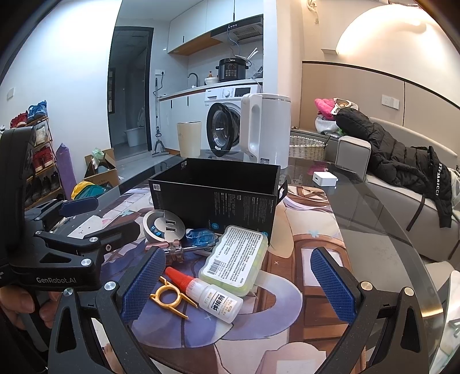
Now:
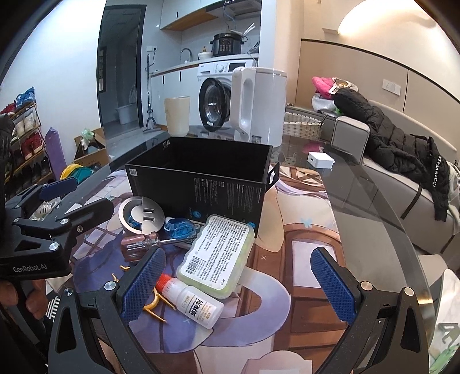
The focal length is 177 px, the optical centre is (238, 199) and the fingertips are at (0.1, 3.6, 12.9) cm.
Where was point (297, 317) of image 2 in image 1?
[309, 312]
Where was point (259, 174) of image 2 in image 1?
[271, 188]
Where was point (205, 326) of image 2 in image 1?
[226, 320]
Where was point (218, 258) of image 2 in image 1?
[237, 261]
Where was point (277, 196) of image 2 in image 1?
[285, 211]
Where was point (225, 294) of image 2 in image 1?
[244, 291]
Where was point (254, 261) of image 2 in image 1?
[268, 265]
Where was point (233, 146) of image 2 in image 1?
[246, 166]
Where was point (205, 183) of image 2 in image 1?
[224, 197]
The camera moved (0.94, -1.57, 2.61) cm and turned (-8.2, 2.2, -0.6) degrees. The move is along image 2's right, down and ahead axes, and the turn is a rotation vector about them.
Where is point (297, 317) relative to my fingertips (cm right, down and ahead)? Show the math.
Match in image 1: (309, 312)
Lens distortion: noticeable, but triangulation still works here
Corrected for the turn = (309, 312) rotated by (8.2, -2.2, 0.6) degrees = (295, 279)
Shift in y = 279 - 317 = -38 px
Pixels from centre = 279 - 199 = 80 px
Depth = (focal length × move down - pixels from centre × move ahead) / shift = (177 × (-1.57) - 80 × 2.61) / (-38) = (-277.89 - 208.8) / (-38) = -486.69 / (-38) = 12.8 cm
Right of the camera ≈ 5.4 cm
Down from the camera ≈ 10.7 cm
Offset = (right, down, depth) - fingertips = (5.4, 10.7, 12.8) - (0.1, 3.6, 12.9) = (5.3, 7.1, -0.1) cm
Between the fingers? no
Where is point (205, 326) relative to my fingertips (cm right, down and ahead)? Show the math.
Match in image 1: (226, 320)
Lens distortion: too large to triangulate
Depth by eye ≈ 11.0 cm
Right of the camera ≈ -2.6 cm
Down from the camera ≈ 9.9 cm
Offset = (right, down, depth) - fingertips = (-2.6, 9.9, 11.0) - (0.1, 3.6, 12.9) = (-2.7, 6.3, -1.9) cm
Between the fingers? no
